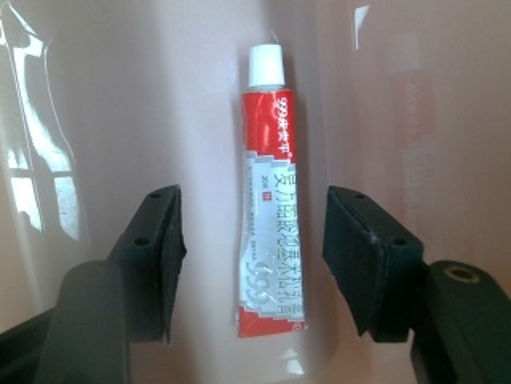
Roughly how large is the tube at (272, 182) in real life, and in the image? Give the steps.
Real span ~ 12.7 cm
Edges: (272, 44), (272, 333)
Span in the image = 333 - 44 = 289 px
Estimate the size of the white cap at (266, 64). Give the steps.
Real span ~ 1.7 cm
Edges: (266, 44), (266, 87)
Span in the image = 87 - 44 = 43 px
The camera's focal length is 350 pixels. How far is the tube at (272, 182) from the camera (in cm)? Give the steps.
Depth = focal length * real span / span in the image = 350 * 12.7 / 289 = 15.4 cm
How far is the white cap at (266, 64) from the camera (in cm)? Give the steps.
Depth = focal length * real span / span in the image = 350 * 1.7 / 43 = 13.8 cm
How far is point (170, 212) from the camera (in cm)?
9.0
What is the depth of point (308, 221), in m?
0.165
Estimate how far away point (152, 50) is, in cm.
14.6
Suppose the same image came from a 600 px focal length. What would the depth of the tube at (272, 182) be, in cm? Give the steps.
Depth = focal length * real span / span in the image = 600 * 12.7 / 289 = 26.4 cm
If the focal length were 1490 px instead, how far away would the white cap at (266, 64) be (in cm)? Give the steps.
Depth = focal length * real span / span in the image = 1490 * 1.7 / 43 = 58.9 cm
